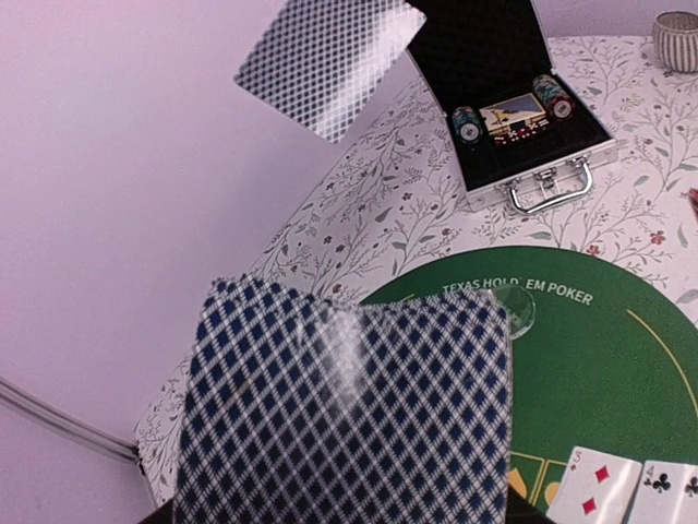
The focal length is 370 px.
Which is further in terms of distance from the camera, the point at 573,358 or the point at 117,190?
the point at 117,190

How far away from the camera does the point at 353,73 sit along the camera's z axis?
15.0 cm

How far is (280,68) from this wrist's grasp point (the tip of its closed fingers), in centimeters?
14.5

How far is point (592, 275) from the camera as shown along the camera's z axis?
0.306 metres

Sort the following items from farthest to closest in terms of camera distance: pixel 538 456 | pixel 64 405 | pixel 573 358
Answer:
1. pixel 64 405
2. pixel 573 358
3. pixel 538 456

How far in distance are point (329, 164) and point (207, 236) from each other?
280 millimetres

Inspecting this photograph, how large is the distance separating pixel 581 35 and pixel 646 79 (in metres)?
0.281

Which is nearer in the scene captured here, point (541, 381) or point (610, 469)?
point (610, 469)

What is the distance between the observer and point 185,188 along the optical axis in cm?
56.5

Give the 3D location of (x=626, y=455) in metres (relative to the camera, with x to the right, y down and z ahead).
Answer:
(0.215, 0.152, 0.201)

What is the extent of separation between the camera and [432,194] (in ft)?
1.682

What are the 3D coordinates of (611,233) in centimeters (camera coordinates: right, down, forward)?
(27.5, -2.5, 31.9)

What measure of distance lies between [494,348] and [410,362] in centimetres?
1.6

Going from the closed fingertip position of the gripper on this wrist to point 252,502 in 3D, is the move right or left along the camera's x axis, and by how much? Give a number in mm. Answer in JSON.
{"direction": "left", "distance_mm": 17}

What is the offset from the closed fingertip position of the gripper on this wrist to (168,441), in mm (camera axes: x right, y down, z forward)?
(-288, 246, 412)

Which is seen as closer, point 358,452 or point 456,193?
point 358,452

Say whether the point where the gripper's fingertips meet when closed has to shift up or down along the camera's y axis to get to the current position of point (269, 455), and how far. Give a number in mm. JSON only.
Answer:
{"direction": "up", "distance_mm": 17}

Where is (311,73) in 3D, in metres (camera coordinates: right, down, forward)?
(-0.015, -0.079, 0.147)

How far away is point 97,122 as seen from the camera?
0.450m

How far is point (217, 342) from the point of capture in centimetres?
6.7

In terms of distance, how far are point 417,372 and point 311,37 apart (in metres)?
0.143

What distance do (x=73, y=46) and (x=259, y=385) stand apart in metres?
0.610

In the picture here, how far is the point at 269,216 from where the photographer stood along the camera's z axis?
2.218ft

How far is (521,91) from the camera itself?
495 mm

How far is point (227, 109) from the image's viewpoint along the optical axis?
0.573 meters

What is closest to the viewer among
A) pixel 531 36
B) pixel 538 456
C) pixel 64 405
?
pixel 538 456

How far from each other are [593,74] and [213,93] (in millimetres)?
633
